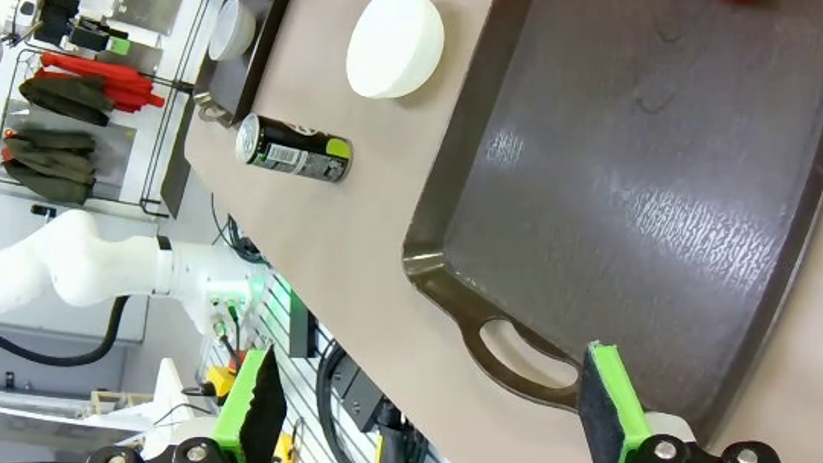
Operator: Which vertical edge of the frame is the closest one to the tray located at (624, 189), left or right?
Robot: right
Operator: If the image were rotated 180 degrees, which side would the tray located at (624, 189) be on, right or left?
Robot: left
